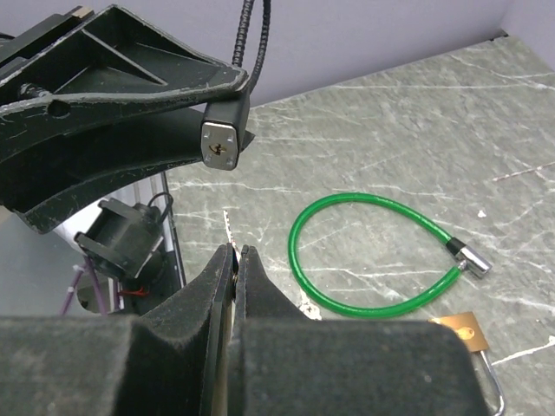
Q: Point [444, 34] nearer to the lens than point [310, 312]? Answer yes or no.
A: No.
Q: Tell me by how much point [401, 133] is farther from the camera than point [25, 61]. Report lengths in centimetres.
A: 48.9 centimetres.
Q: What distance is point [114, 217] from the camera at in centimetres?
A: 42.1 centimetres.
Q: Tell me the distance between the camera and point [238, 267]. Report lengths in centimetres.
A: 11.8 centimetres.
Q: Please estimate how far point [401, 133] lies from point [25, 61]. Report lengths in centimetres.
A: 58.4 centimetres.
Q: what depth is point [422, 258] at
Report lengths in centimetres.
A: 53.0 centimetres.
